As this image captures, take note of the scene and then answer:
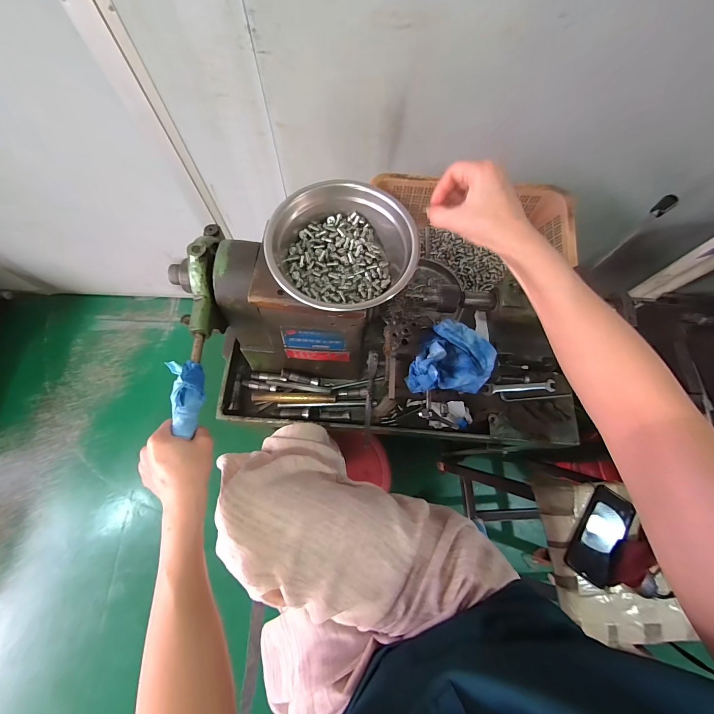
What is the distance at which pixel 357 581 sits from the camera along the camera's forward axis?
36.2 centimetres

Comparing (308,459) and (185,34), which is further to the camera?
(185,34)

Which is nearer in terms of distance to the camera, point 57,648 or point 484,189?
point 484,189

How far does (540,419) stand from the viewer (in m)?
0.586

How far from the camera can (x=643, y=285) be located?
2.270 feet

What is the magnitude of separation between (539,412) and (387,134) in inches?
25.27

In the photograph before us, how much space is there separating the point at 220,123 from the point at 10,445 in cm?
146.8

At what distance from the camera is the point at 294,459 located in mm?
440

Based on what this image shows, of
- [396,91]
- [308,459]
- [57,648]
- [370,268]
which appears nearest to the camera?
[370,268]

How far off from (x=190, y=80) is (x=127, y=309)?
46.36 inches

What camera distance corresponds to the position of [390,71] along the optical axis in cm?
58.9

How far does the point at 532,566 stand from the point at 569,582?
733 millimetres

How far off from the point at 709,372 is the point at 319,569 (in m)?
0.955

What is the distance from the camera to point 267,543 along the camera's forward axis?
1.162 feet

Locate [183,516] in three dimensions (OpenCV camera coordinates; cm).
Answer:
(-17.8, 16.3, 32.3)

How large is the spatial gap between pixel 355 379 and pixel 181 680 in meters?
0.467

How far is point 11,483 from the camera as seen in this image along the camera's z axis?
1211 millimetres

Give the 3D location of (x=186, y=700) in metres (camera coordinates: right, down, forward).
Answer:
(-0.140, 0.282, 0.259)

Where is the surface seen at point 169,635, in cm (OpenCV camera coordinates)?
(-16.4, 24.4, 27.7)

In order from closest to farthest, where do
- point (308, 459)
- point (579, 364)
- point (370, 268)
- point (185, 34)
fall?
1. point (579, 364)
2. point (370, 268)
3. point (308, 459)
4. point (185, 34)

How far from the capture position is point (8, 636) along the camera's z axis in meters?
1.108

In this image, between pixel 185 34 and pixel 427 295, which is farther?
pixel 185 34

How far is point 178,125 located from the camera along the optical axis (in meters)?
0.680
